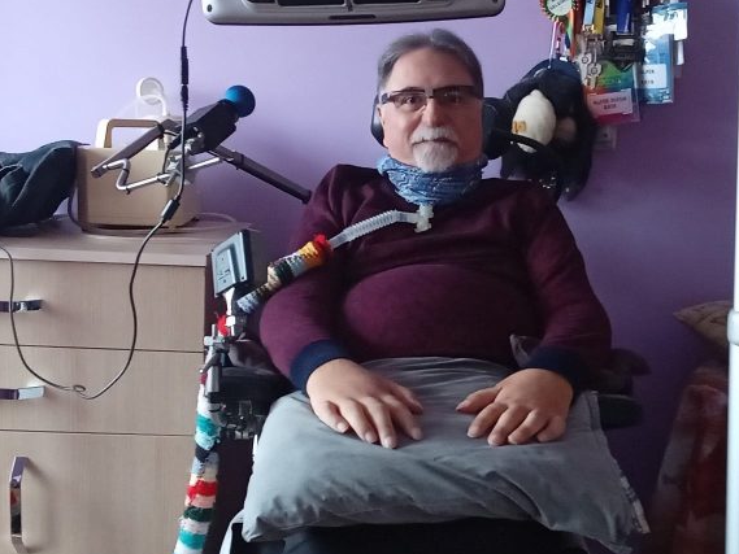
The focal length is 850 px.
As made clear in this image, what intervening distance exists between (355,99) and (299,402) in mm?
842

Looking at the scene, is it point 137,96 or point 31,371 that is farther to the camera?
point 137,96

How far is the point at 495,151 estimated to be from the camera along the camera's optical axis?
151 cm

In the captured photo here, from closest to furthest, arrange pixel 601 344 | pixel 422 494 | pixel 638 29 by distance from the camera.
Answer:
pixel 422 494
pixel 601 344
pixel 638 29

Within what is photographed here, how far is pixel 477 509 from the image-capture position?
0.99 m

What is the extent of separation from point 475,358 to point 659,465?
0.79 meters

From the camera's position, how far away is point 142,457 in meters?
1.45

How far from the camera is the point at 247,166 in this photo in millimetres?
1596

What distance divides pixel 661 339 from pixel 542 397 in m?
0.81

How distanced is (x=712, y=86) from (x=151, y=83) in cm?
117

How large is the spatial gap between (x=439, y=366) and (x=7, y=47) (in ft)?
4.00

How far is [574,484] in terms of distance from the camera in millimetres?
984

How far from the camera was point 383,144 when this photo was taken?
4.79 ft

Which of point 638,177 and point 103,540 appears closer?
point 103,540

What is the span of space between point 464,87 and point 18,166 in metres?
0.78

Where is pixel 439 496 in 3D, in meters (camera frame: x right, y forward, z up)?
(0.08, 0.98, -0.25)

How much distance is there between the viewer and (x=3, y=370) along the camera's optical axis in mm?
1445

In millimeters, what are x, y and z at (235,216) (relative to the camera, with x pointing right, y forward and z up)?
(-283, 1894, 132)

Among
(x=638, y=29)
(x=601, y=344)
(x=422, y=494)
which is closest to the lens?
(x=422, y=494)

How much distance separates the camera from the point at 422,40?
55.5 inches

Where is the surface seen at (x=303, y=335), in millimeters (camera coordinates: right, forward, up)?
(-92, 1247, -84)

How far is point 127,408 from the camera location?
1437 mm

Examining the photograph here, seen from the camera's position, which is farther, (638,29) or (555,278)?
(638,29)
